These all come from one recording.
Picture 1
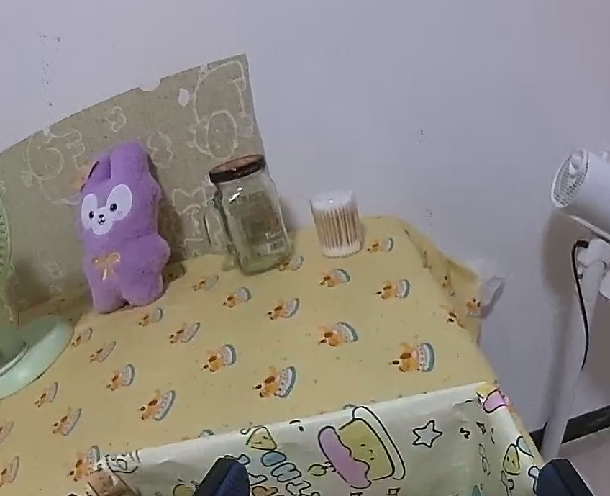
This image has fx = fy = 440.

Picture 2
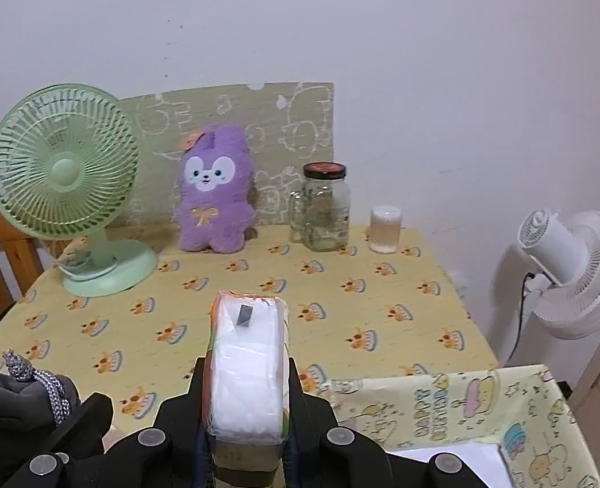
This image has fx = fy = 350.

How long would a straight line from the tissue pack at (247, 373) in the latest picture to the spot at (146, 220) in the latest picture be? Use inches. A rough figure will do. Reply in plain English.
Around 26 in, point to point.
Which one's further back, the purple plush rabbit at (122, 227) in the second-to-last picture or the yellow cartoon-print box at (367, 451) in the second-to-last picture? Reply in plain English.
It's the purple plush rabbit.
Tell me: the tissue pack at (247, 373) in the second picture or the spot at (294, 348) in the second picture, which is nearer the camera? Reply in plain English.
The closer one is the tissue pack at (247, 373) in the second picture.
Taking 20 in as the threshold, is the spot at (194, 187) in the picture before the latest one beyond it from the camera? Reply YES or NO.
YES
